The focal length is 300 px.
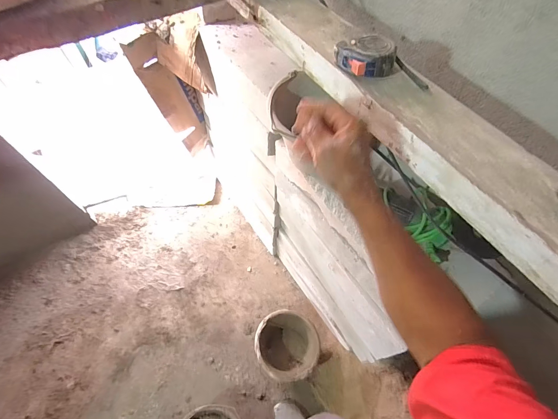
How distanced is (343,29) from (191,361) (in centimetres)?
127.3

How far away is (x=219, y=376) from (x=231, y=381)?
0.178 feet

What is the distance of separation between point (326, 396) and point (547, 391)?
2.369 ft

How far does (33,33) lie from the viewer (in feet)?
1.499

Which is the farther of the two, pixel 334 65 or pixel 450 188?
pixel 334 65

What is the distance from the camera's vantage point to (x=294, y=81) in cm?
73.5

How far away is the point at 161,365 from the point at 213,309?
0.964 ft

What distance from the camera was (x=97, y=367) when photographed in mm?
1226

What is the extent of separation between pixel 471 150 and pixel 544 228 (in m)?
0.112

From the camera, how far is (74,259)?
147.4 cm

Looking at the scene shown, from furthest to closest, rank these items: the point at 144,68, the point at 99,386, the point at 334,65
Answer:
the point at 99,386 → the point at 144,68 → the point at 334,65

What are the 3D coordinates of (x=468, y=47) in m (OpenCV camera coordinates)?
(0.321, -0.275, 0.522)

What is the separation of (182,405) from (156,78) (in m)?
1.254

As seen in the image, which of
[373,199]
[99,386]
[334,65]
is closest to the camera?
[373,199]

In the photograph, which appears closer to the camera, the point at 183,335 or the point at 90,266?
the point at 183,335

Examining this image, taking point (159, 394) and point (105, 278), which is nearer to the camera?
point (159, 394)

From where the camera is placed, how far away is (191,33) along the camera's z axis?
948mm

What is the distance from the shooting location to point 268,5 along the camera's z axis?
54.4cm

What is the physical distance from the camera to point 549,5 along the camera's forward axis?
40.9cm

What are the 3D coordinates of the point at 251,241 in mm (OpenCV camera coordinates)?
(-144, 167, 1544)

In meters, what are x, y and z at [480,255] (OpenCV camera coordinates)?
(0.343, 0.079, 0.513)

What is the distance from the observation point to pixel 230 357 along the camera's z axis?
125.6cm

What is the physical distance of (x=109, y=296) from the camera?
4.507 feet
